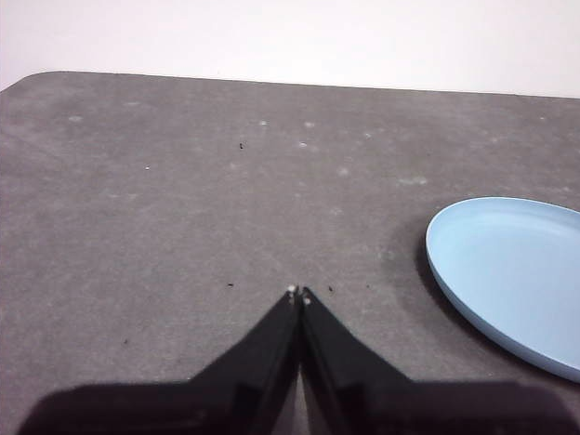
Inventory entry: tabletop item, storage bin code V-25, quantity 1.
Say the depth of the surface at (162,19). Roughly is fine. 0.68 m.
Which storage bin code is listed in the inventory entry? The listed storage bin code is V-25.
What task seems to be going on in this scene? A gripper appears to be positioned over a tabletop, perhaps to pick up or place something, though the exact task isn't clear.
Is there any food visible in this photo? No, none is visible.
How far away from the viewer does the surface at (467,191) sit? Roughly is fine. 0.46 m.
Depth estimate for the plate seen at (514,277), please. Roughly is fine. 0.33 m.
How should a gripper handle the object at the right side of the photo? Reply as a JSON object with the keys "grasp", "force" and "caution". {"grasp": "pinch the rim from the side", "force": "gentle but firm", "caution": "keep it level and avoid tipping it"}
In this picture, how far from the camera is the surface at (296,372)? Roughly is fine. 0.12 m.
